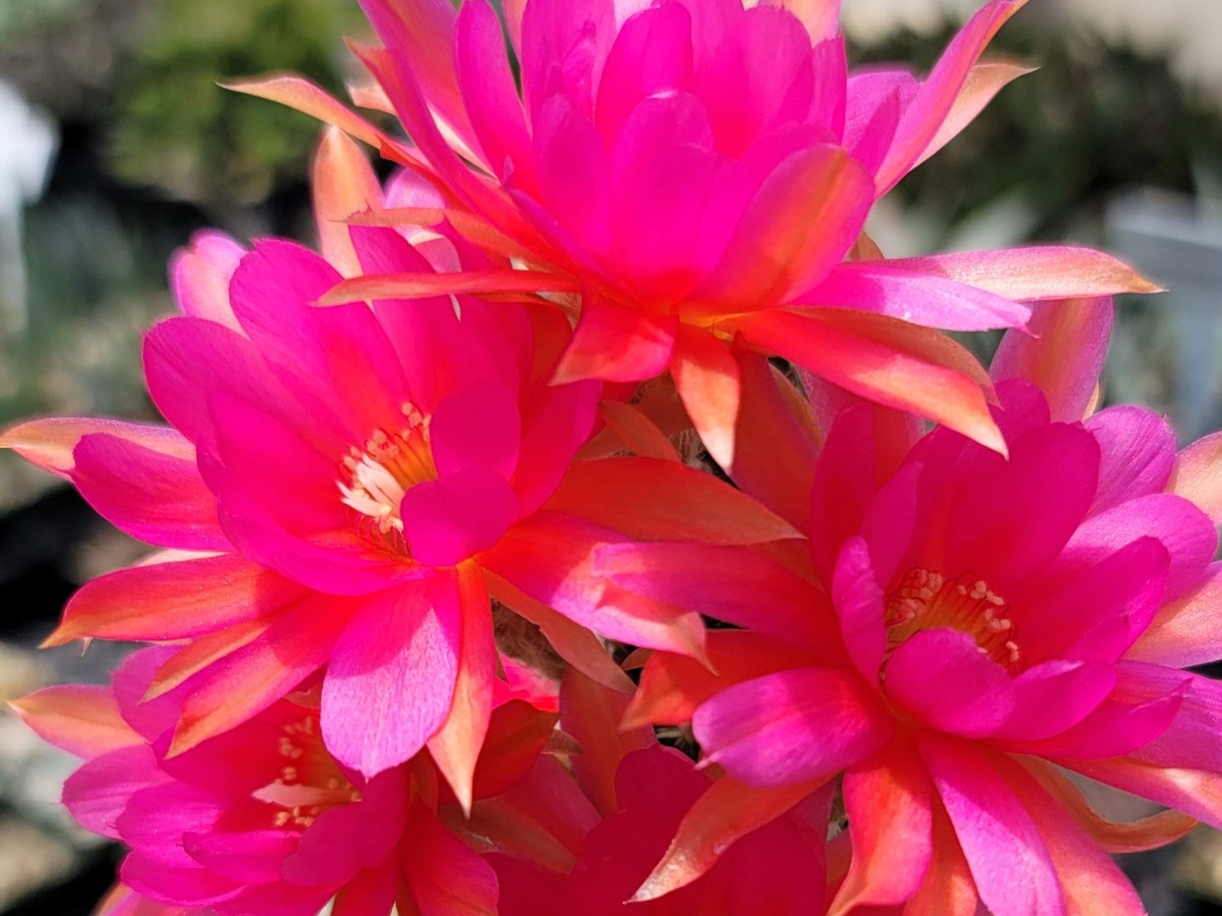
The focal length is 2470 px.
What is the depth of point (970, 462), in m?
0.213
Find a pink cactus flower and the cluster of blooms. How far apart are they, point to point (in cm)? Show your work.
Pink cactus flower: at (697, 177), depth ≈ 19.6 cm
Cluster of blooms: at (588, 547), depth ≈ 20.5 cm
Gap in the image plane ≈ 3.0 cm
Depth gap = 20.5 − 19.6 = 0.9 cm
Straight-line distance = √(gap in the image plane² + depth gap²) = √(3.0² + 0.9²) = 3.1 cm
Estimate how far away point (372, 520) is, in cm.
22.2
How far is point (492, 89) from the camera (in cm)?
20.5
